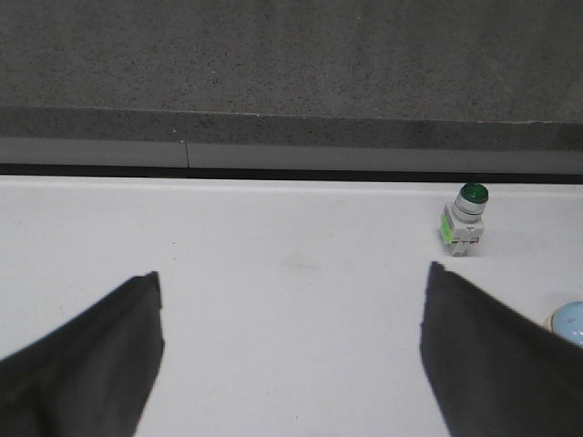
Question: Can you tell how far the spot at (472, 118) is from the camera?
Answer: ~48.6 centimetres

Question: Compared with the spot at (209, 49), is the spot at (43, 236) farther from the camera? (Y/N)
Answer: N

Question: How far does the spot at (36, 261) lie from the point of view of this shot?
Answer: ~43.4 centimetres

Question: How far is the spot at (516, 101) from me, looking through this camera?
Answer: ~51.4 centimetres

